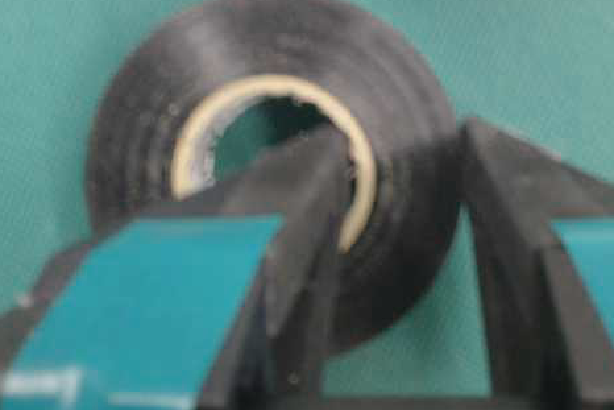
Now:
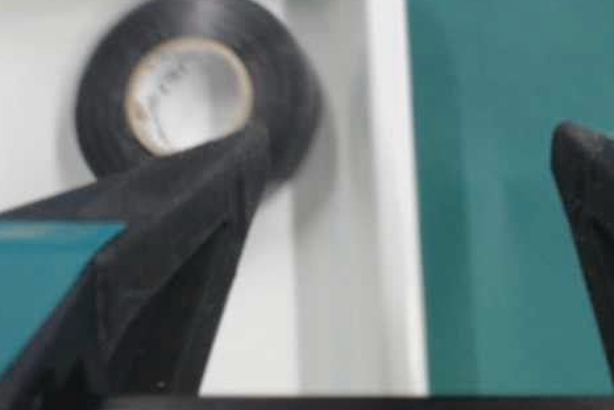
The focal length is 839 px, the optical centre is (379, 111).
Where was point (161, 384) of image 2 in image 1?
on the gripper
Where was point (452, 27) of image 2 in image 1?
out of view
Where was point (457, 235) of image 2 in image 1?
out of view
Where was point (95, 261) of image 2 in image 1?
on the gripper
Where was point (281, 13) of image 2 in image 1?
out of view
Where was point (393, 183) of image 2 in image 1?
out of view
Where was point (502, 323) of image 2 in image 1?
out of view
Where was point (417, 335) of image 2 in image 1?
out of view
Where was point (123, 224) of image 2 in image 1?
on the gripper
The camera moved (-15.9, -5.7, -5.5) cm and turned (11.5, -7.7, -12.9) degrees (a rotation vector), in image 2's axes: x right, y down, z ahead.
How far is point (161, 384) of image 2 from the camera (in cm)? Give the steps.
Match in image 1: it moves with the camera, so can't triangulate
Depth by eye ≈ 11.9 cm
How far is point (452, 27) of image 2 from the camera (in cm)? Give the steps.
Match in image 1: out of view, so can't triangulate
Depth by eye ≈ 26.2 cm
